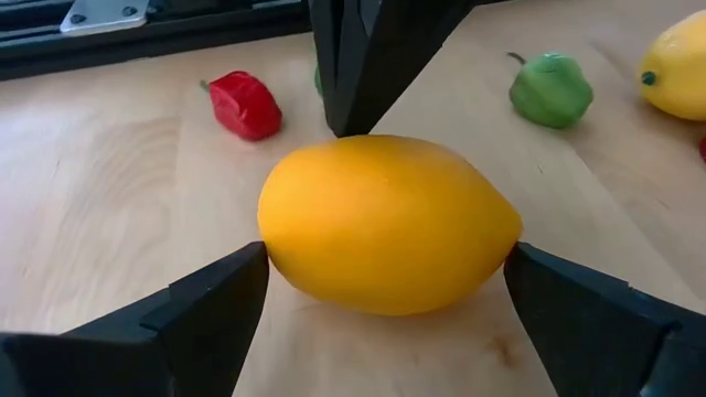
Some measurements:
Reading this image like a line of Arabic text, which would you reach first, the red pepper at (x=245, y=105) or the green pepper at (x=551, y=88)?
The green pepper
Taking the top-left corner as the origin, which would have the minimum y pixel coordinate, the green pepper at (x=551, y=88) or the orange-yellow lemon?
The green pepper
If the green pepper at (x=551, y=88) were slid straight up to the top edge of the photo, would it still be in the left half?
No
Pulling a blind down over this picture from the top, which disappears first: the green pepper at (x=551, y=88) or the orange-yellow lemon?
The green pepper
After rotating the image 180 degrees, is the red pepper at (x=245, y=105) on the left or right of the orange-yellow lemon?
Right
